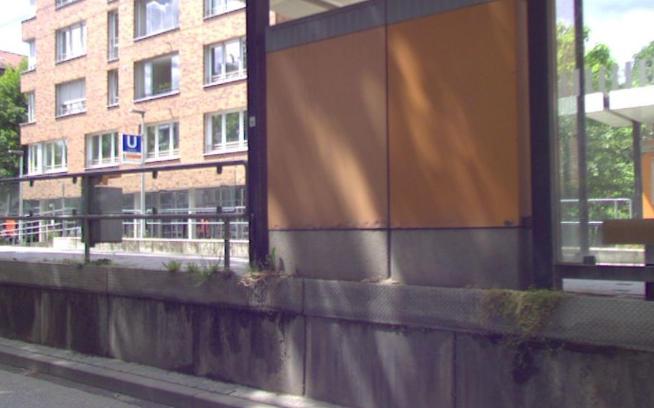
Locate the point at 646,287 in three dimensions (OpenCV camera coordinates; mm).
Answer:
(1860, 479, 4412)

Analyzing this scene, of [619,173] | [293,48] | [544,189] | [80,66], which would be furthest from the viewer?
[80,66]

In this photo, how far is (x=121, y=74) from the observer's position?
33083 millimetres

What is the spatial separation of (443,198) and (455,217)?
0.15m

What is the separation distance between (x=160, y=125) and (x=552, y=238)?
2911cm

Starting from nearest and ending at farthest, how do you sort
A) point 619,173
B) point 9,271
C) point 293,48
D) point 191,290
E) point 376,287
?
point 619,173 < point 376,287 < point 293,48 < point 191,290 < point 9,271

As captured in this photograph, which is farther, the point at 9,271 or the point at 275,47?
the point at 9,271

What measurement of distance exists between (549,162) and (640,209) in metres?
0.53

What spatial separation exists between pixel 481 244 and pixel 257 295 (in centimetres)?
180

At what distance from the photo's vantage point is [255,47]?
225 inches

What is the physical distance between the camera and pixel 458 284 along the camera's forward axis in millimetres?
4507

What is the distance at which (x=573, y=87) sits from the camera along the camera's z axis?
4.25m

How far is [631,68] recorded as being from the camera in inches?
160

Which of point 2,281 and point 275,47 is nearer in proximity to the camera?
point 275,47

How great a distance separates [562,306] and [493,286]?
426 mm

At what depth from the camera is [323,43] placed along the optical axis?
528cm

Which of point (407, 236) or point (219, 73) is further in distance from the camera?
point (219, 73)

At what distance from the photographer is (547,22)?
425 cm

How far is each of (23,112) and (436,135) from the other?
4026cm

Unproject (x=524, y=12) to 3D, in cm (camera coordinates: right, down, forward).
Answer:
(117, -112, 444)

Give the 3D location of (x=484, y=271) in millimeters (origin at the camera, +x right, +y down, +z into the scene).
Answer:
(949, 396, 4491)

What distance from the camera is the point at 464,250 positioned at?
4.60 meters

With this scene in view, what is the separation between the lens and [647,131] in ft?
13.1
